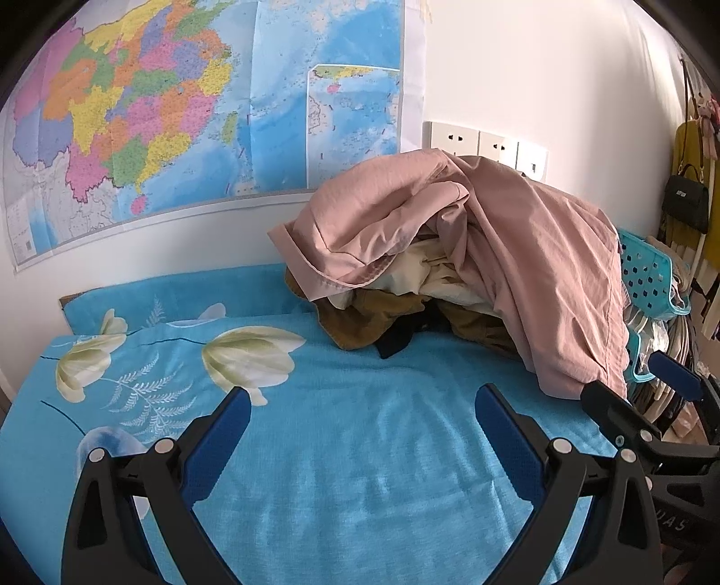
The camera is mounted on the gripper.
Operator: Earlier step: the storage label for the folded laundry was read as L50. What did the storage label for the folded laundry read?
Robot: L50
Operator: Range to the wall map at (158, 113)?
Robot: 0.234 metres
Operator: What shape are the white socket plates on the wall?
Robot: Roughly square
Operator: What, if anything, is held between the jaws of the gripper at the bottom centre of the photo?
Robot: Nothing
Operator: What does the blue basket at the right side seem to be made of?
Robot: It seems to be made of plastic.
